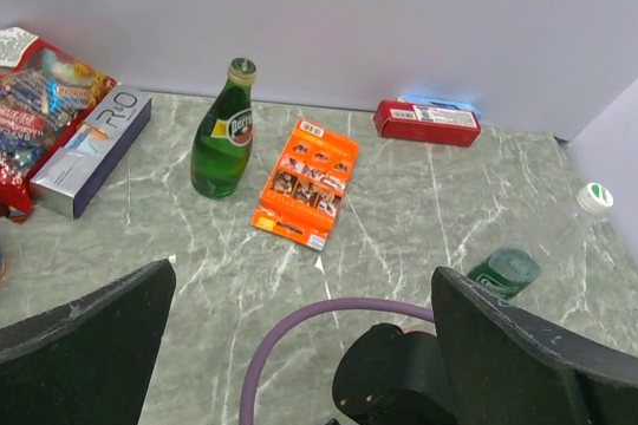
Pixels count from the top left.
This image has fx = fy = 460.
Which would you need a bigger bag to carry, the dark green bottle @ (x=221, y=150) or the round bottle cap @ (x=594, y=197)? Answer: The dark green bottle.
Does a tool sliding straight from the dark green bottle @ (x=221, y=150) to the round bottle cap @ (x=594, y=197) move toward the image's left edge? Answer: No.
In a per-half count of items, which half's total, left or right, does the round bottle cap @ (x=594, y=197) add to? Answer: Right.
Is the dark green bottle @ (x=221, y=150) less or more of a hazard to an arm working on the right side of the view than to one on the left? Answer: Less.
